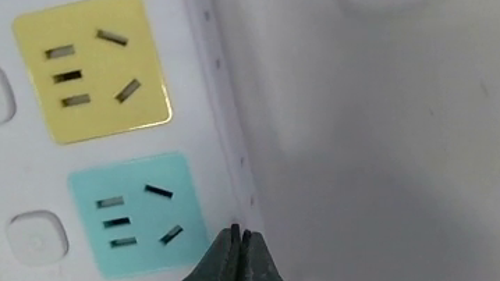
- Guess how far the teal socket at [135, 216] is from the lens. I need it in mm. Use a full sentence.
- The teal socket at [135, 216] has a depth from the camera of 153 mm.
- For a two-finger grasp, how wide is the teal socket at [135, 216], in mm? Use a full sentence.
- The width of the teal socket at [135, 216] is 33 mm.
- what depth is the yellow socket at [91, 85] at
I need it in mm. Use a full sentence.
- The yellow socket at [91, 85] lies at roughly 140 mm from the camera.
